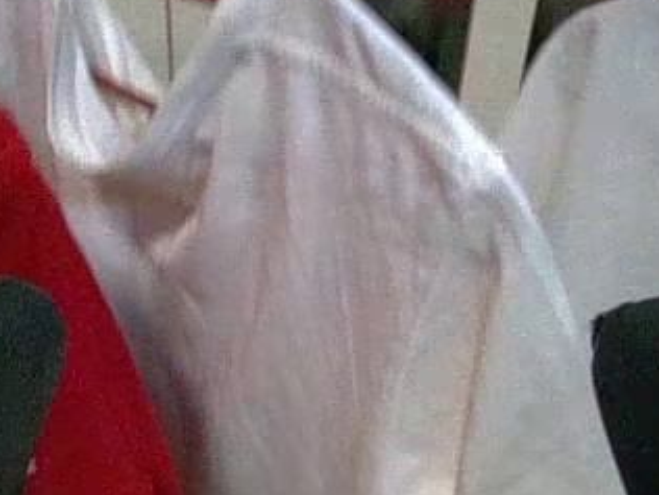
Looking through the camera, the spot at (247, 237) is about 35.6 cm away.
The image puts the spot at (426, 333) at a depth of 31.1 cm.
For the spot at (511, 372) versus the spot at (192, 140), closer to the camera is the spot at (511, 372).
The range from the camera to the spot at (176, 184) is 36.3 cm.
